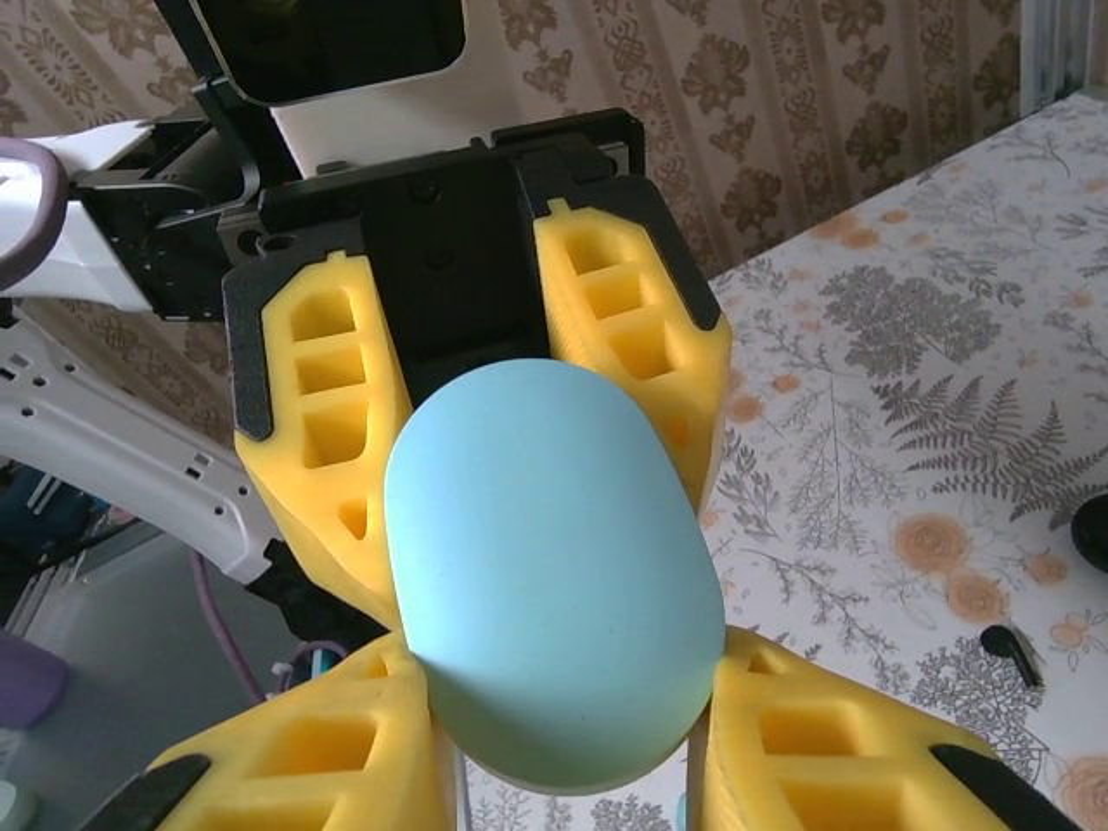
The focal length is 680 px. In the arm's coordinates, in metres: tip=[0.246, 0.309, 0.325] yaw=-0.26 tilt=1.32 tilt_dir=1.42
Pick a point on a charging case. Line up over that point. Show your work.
Charging case: at (551, 589)
Spot straight below the gripper: (567, 672)
Offset right in the picture ≈ 0.006 m (as if seen from straight overhead; perspective puts the point's pixel left of the landing spot)
Offset up in the picture ≈ 0.000 m
Picture right, in the arm's axes = (cos(yaw), sin(yaw)) = (cos(-0.26), sin(-0.26)) = (0.966, -0.257)
Picture up, in the arm's axes = (-sin(yaw), cos(yaw)) = (0.257, 0.966)
Move = offset right * picture right + offset up * picture up = 0.006 * (0.966, -0.257) + 0.000 * (0.257, 0.966) = (0.006, -0.002) m
Target = tip + move = (0.246, 0.309) + (0.006, -0.002) = (0.252, 0.307) m
Distance to move = sqrt(0.006^2 + (-0.002)^2) = 0.006 m
Already lined up (within 0.02 m)? 0.006 < 0.02, so yes
